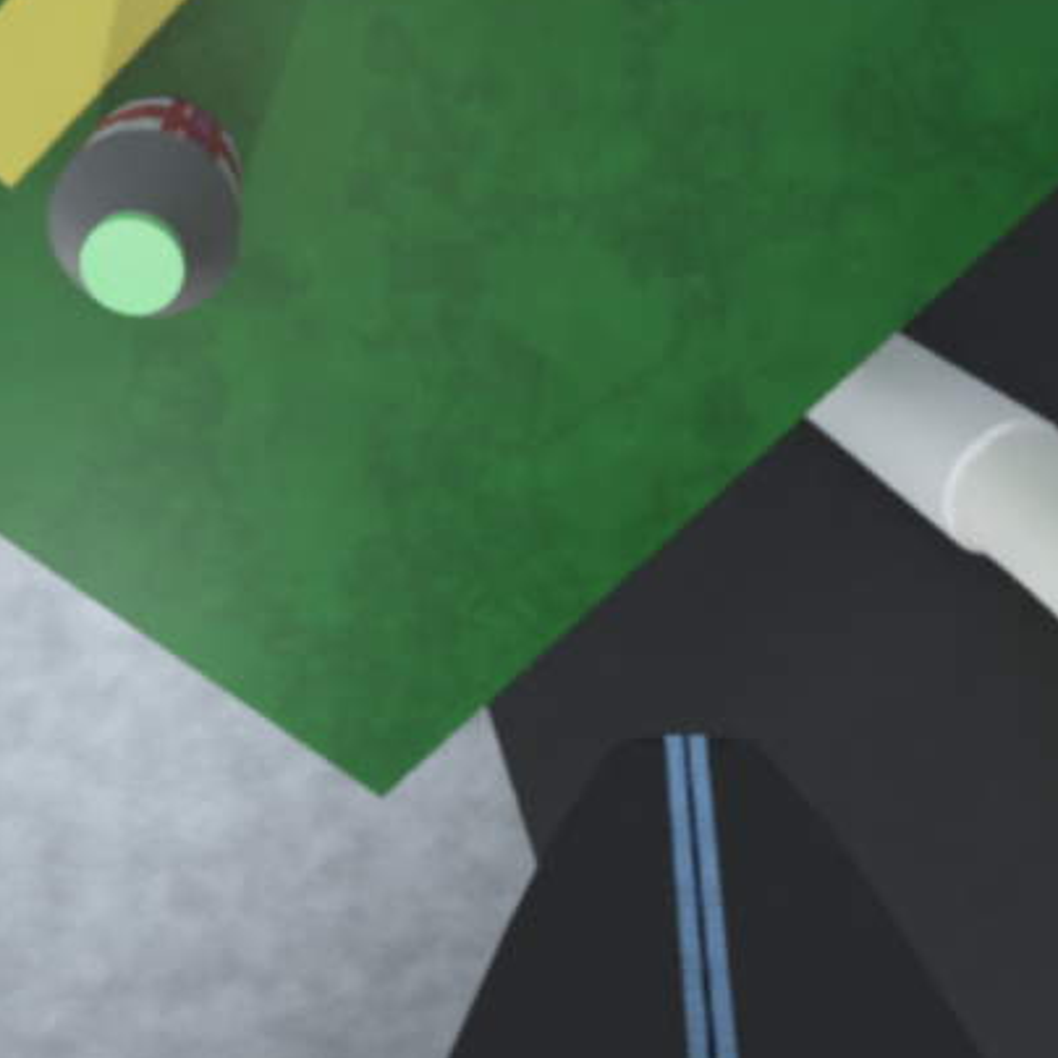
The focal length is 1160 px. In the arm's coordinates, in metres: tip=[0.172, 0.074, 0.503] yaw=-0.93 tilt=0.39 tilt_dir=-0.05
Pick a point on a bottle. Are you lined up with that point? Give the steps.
Bottle: at (150, 202)
Going straight down, the gripper lands at: (338, 118)
Gap right in the picture ≈ -0.072 m
Gap up in the picture ≈ -0.004 m
Picture right, in the arm's axes = (cos(yaw), sin(yaw)) = (cos(-0.93), sin(-0.93)) = (0.598, -0.802)
Picture up, in the arm's axes = (-sin(yaw), cos(yaw)) = (0.802, 0.598)
Move = gap right · picture right + gap up · picture up = -0.072 · (0.598, -0.802) + (-0.004) · (0.802, 0.598) = (-0.046, 0.055) m
New position = tip + move = (0.172, 0.074) + (-0.046, 0.055) = (0.126, 0.129) m
Length of the move = √((-0.046)² + 0.055²) = 0.072 m
Lined up (within 0.02 m)? 0.072 ≥ 0.02, so no
